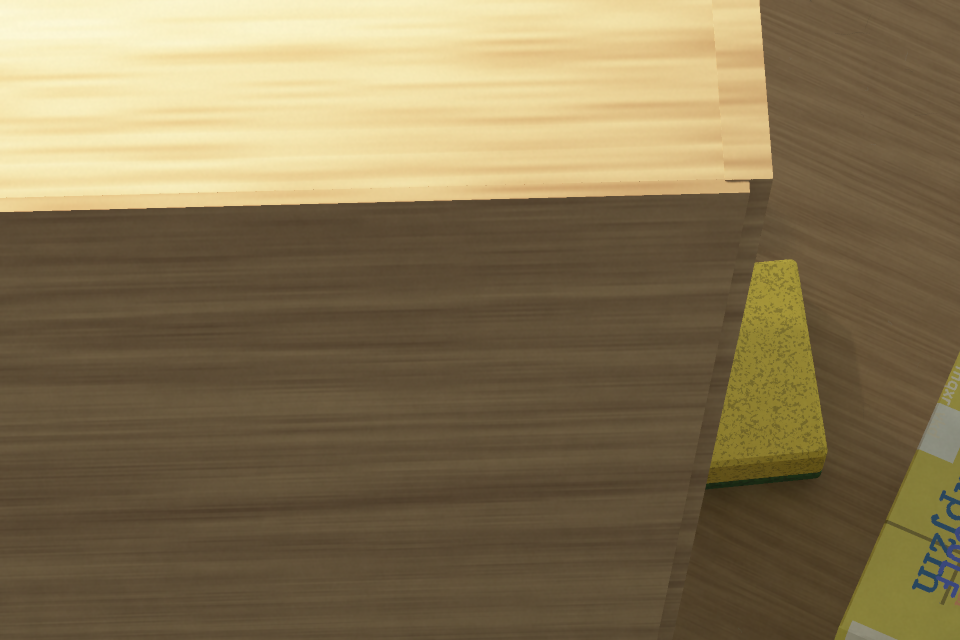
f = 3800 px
- depth of the point at (66,487): 114.9 centimetres
- excess range of the point at (722,460) relative to the point at (197,589): 29.3 centimetres
- the point at (342,323) z-depth: 104.3 centimetres
- the point at (722,460) ↔ the point at (342,323) distance: 51.0 centimetres
- viewer distance to the point at (450,266): 101.1 centimetres
- the point at (248,499) vs the point at (785,424) nearer: The point at (248,499)
